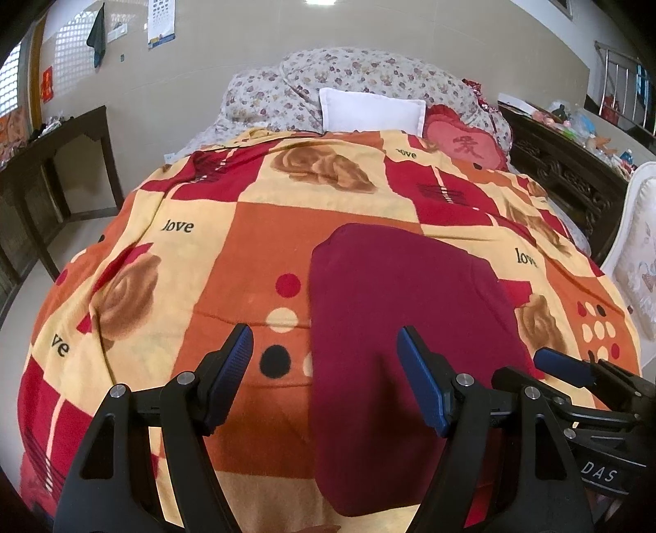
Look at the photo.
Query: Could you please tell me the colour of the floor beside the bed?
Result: The floor beside the bed is light grey.
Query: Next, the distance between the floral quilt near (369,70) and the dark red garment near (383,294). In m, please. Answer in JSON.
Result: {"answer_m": 0.994}
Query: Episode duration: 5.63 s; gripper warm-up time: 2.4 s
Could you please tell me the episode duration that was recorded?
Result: The recorded episode duration is 5.63 s.
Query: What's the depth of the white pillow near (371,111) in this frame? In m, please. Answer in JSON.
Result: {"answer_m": 0.778}
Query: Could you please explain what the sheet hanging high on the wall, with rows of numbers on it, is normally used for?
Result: It looks like a calendar, which is normally used for keeping track of dates.
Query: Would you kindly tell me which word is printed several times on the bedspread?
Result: The word "love" is printed several times on the bedspread.
